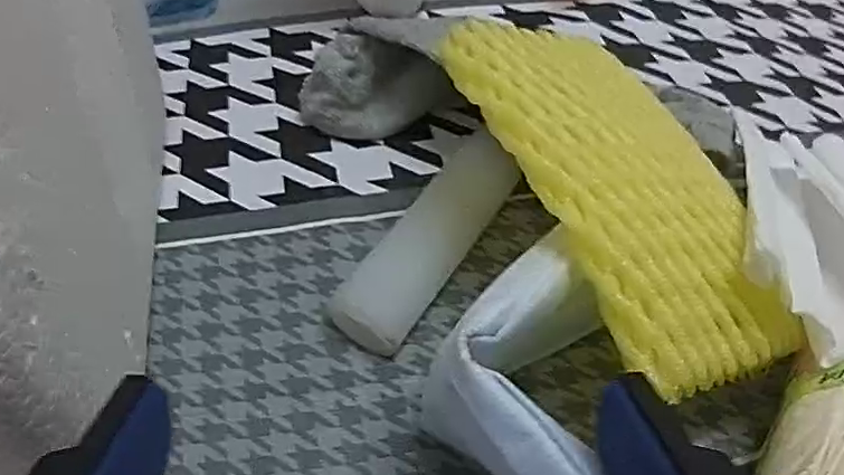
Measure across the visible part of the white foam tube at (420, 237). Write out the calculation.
True size ~ 2.2 cm
Endpoints: (398, 220), (458, 266)
Size in pixels = sqrt((458 - 398)**2 + (266 - 220)**2) = 76 px
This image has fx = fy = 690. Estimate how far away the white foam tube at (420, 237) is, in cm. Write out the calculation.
Depth = focal length * true size / size in pixels = 690 * 2.2 / 76 = 20.0 cm
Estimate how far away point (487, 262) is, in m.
0.201
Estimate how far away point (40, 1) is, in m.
0.121
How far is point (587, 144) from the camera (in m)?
0.159
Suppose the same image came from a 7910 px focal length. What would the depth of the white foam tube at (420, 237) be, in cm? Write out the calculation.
Depth = focal length * true size / size in pixels = 7910 * 2.2 / 76 = 229.0 cm
